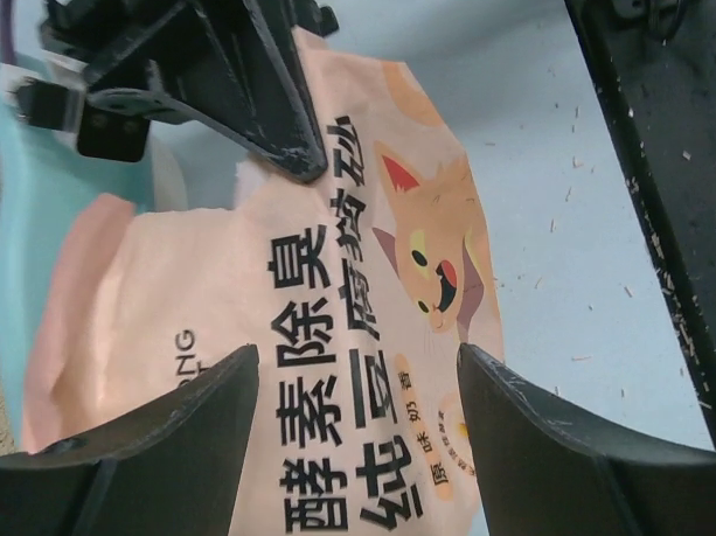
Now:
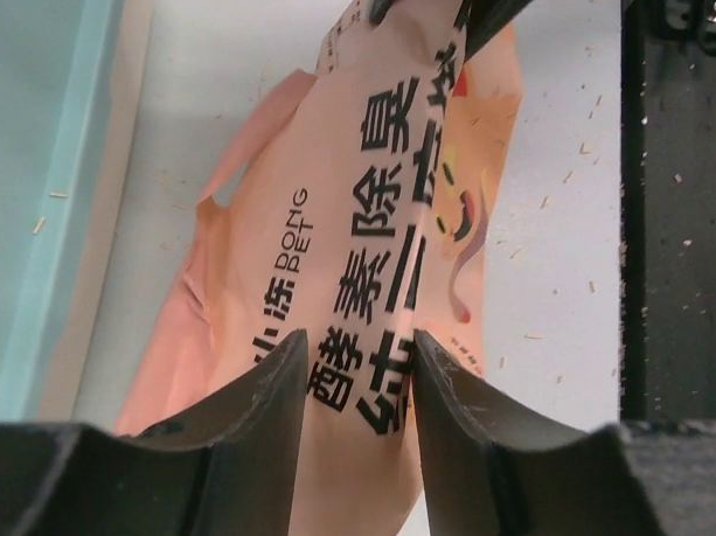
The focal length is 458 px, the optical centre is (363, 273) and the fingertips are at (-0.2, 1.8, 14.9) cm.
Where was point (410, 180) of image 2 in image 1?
[341, 311]
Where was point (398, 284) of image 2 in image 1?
[361, 401]
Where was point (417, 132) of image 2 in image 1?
[336, 269]
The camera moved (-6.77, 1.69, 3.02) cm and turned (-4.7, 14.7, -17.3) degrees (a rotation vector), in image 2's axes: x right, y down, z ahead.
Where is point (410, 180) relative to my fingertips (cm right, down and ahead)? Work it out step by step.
Same point in image 1: (341, 311)
Lens distortion: small
Corrected for the turn = (341, 311) rotated by (4.7, -14.7, 17.3) degrees = (216, 248)
Parallax in x = 216 − 410 = -194 px
Pixels from centre = 216 − 363 = -147 px
Depth = (focal length × move right − pixels from centre × move ahead) / parallax = (458 × (-6.77) − (-147) × 3.02) / (-194) = (-3100.66 − (-443.94)) / (-194) = -2656.72 / (-194) = 13.7 cm
Right of the camera = (x − centre x) × depth / focal length = (410 − 363) × 13.7 / 458 = 1.4 cm
Down from the camera = (y − centre y) × depth / focal length = (180 − 273) × 13.7 / 458 = -2.8 cm
Offset = (right, down, depth) − fingertips = (1.4, -2.8, 13.7) − (-0.2, 1.8, 14.9) = (1.6, -4.6, -1.2) cm
Would closing now pinch that exact spot? no
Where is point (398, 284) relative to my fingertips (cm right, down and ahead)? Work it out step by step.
Same point in image 1: (361, 401)
Lens distortion: small
Corrected for the turn = (361, 401) rotated by (4.7, -14.7, 17.3) degrees = (210, 342)
Parallax in x = 210 − 398 = -188 px
Pixels from centre = 210 − 363 = -153 px
Depth = (focal length × move right − pixels from centre × move ahead) / parallax = (458 × (-6.77) − (-153) × 3.02) / (-188) = (-3100.66 − (-462.06)) / (-188) = -2638.6 / (-188) = 14.0 cm
Right of the camera = (x − centre x) × depth / focal length = (398 − 363) × 14.0 / 458 = 1.1 cm
Down from the camera = (y − centre y) × depth / focal length = (284 − 273) × 14.0 / 458 = 0.3 cm
Offset = (right, down, depth) − fingertips = (1.1, 0.3, 14.0) − (-0.2, 1.8, 14.9) = (1.3, -1.5, -0.9) cm
Would closing now pinch that exact spot? maybe
